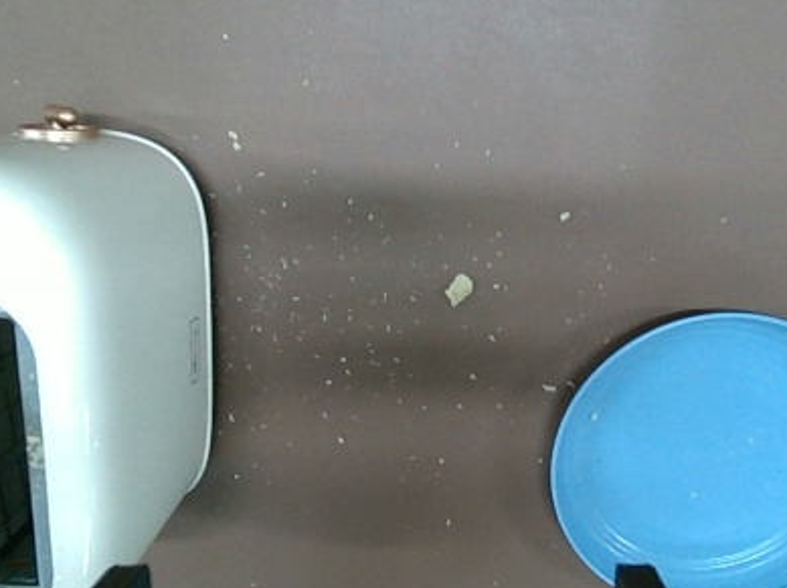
- Turned upside down, would this picture show the toaster on the gripper's right?
- Yes
- To push the toaster off the nearer of the photo's left and right edges, which side of it do I poke, right or left?
- Right
